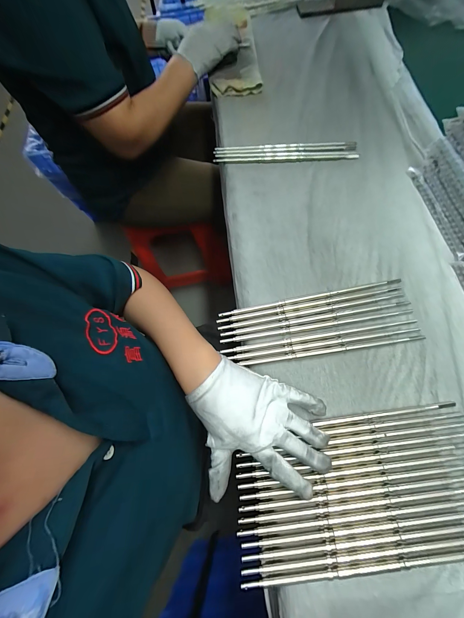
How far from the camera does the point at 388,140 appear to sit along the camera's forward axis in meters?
0.445

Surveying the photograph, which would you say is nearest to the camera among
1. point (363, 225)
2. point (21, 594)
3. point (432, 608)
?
point (21, 594)

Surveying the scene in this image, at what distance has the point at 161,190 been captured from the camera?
0.709 m

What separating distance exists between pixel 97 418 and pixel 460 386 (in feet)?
1.304

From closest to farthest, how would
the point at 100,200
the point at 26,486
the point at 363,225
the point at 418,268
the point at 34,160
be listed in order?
the point at 26,486
the point at 418,268
the point at 363,225
the point at 100,200
the point at 34,160

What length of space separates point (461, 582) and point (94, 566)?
0.330 metres

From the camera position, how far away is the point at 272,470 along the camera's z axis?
25.2cm

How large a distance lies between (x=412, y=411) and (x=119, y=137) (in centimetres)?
66.3

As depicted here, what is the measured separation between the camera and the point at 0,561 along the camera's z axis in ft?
0.434

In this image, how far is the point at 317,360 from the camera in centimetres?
31.6

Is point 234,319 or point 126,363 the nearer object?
point 126,363

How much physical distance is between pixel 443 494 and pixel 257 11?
41.49 inches

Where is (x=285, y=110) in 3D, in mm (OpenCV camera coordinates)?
(109, -403, 487)

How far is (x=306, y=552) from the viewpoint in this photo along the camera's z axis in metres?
0.247

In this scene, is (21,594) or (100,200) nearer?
(21,594)

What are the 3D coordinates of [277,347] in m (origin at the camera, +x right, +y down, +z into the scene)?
(0.060, 0.050, 0.321)

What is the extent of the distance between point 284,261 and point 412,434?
266mm

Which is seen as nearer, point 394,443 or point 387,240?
point 394,443

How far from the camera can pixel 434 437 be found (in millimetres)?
278

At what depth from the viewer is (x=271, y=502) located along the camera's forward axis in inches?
10.33

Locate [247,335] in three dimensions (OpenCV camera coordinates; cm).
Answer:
(2.2, 3.5, 32.9)

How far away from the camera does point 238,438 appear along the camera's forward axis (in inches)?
9.77

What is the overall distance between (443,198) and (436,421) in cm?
32.6
